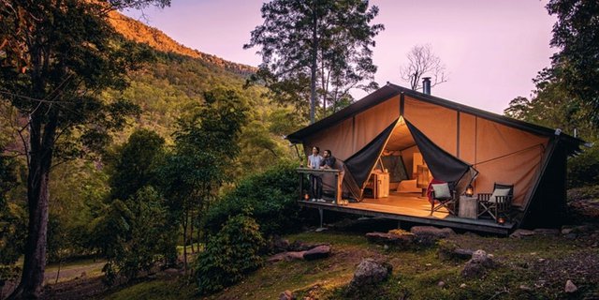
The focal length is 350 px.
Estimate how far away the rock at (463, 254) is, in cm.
506.2
